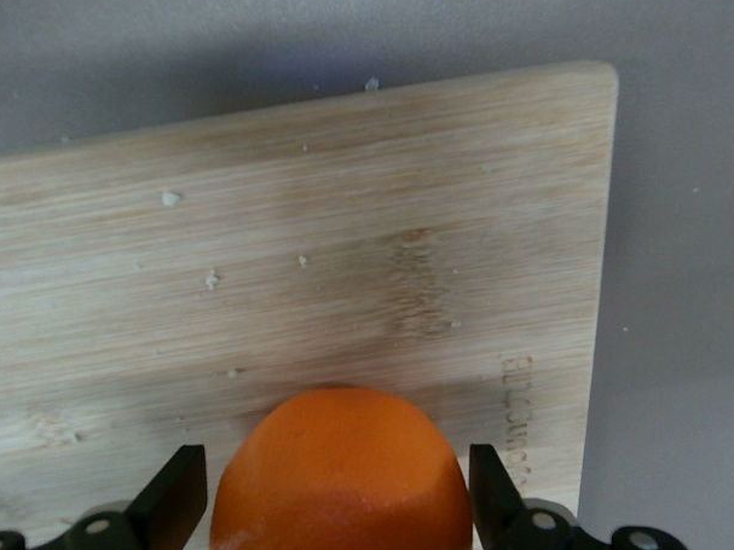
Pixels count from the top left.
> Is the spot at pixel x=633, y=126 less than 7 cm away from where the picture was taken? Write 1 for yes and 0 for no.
0
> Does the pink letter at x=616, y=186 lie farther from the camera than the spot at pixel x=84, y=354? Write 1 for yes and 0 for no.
I can't see the pink letter here.
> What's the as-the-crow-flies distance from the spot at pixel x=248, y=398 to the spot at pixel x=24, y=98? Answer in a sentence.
A string stretched from the spot at pixel x=248, y=398 to the spot at pixel x=24, y=98 would measure 10.2 cm.
